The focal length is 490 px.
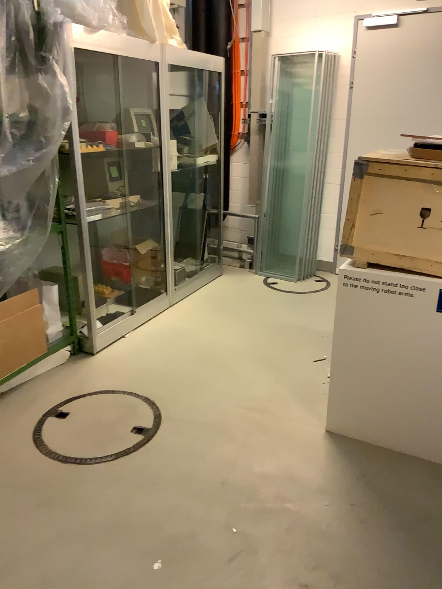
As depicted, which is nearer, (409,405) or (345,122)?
(409,405)

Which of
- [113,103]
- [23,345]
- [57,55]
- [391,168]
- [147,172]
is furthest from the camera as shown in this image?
[113,103]

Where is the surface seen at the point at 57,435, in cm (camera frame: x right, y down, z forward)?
(-82, 74, 247)

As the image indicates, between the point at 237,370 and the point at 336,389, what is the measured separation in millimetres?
836

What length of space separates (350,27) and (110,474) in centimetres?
411

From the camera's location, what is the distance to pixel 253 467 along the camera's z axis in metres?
2.25

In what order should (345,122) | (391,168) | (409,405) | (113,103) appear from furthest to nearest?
(345,122)
(113,103)
(409,405)
(391,168)

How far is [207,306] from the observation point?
4.14 m

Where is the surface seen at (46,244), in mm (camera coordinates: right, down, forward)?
(-1025, -260, 2887)

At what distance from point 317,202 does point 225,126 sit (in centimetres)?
115

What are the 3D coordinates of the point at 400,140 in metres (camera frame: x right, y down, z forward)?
(1.58, -1.29, 4.29)

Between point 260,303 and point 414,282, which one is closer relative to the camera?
point 414,282

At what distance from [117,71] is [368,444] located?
3600mm

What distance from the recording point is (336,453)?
2338 mm

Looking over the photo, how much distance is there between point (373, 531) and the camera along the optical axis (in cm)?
190

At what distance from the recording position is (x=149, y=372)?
10.1 ft

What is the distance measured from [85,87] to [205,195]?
1375mm

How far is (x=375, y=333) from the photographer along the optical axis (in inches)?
88.3

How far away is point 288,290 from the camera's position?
450cm

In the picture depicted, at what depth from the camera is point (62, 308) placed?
10.5ft

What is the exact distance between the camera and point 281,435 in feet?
8.14

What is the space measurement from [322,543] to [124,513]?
79 cm

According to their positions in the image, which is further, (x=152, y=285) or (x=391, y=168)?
(x=152, y=285)
